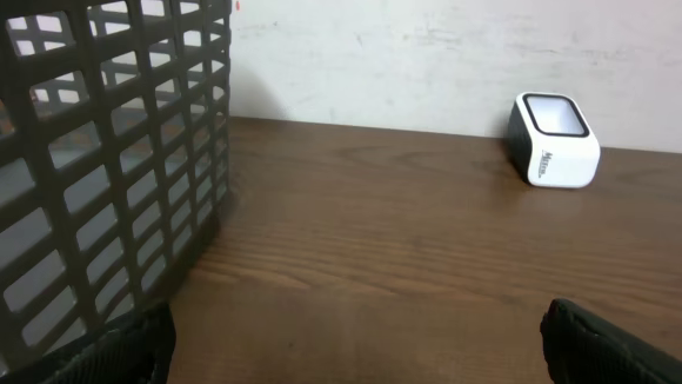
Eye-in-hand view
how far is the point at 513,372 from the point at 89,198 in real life 28.3 cm
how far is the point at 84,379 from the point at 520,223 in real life 42.0 cm
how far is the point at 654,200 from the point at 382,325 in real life 41.0 cm
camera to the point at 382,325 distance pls 29.6 cm
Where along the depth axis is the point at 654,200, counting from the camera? 46.2 cm
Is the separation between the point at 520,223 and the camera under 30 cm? No
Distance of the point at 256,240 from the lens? 37.2 cm
